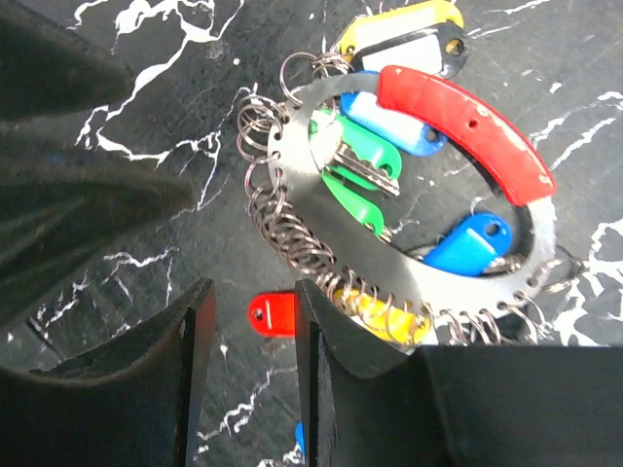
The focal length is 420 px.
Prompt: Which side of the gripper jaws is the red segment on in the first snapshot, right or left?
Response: right

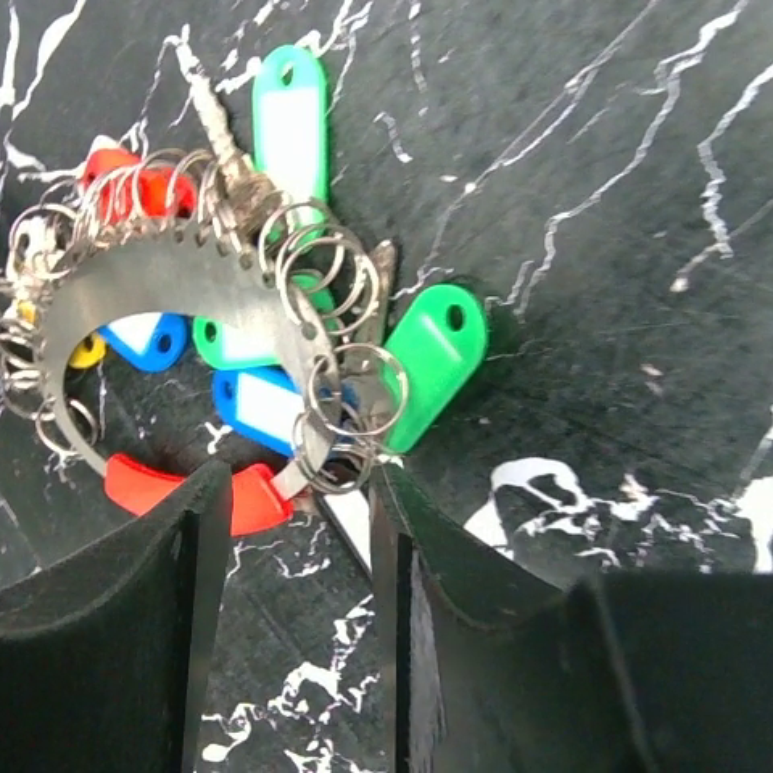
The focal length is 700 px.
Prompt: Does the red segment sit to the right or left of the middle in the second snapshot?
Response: left

